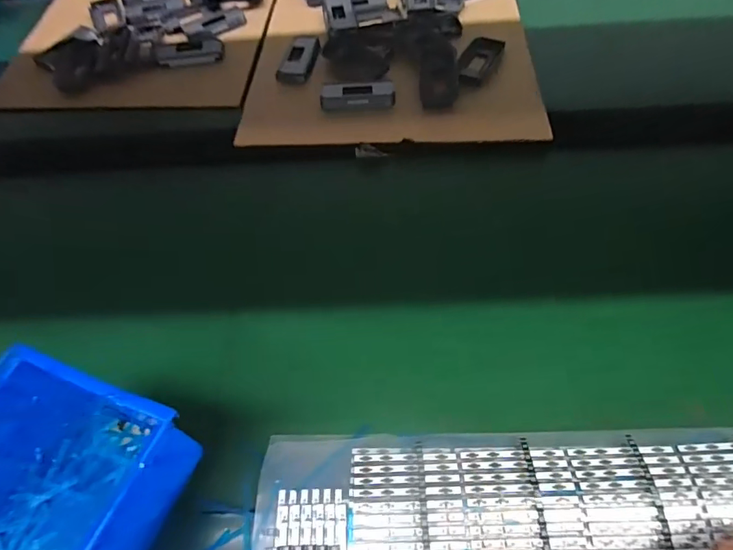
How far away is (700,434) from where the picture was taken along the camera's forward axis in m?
0.272

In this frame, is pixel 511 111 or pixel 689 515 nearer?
pixel 689 515

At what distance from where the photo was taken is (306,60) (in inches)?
19.61

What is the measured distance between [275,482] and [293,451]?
0.024 metres

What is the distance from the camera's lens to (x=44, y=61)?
54.5 centimetres

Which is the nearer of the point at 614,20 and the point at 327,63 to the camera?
the point at 327,63

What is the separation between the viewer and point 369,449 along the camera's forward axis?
0.281 meters

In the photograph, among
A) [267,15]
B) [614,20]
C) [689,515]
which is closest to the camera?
[689,515]

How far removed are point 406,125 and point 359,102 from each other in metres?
0.055

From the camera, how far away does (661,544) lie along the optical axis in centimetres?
23.8

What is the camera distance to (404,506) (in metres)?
0.254

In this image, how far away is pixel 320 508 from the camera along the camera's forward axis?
258 millimetres

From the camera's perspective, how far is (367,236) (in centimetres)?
60.0

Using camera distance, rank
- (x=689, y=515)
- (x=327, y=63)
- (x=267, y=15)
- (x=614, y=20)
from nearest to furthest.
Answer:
(x=689, y=515) → (x=327, y=63) → (x=267, y=15) → (x=614, y=20)

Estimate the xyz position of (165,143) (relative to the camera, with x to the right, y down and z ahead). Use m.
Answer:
(-0.210, -0.137, 0.478)

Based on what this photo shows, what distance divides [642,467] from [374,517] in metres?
0.154

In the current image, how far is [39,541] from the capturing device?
0.806 feet

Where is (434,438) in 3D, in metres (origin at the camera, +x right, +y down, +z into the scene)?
(0.042, 0.102, 0.284)

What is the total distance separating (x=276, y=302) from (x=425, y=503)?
0.339 m

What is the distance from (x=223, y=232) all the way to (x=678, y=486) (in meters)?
0.453

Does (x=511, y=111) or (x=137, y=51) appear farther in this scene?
(x=137, y=51)

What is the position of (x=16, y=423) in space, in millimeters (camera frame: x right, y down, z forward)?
(-195, 83, 257)

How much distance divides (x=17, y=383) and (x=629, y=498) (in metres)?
0.340
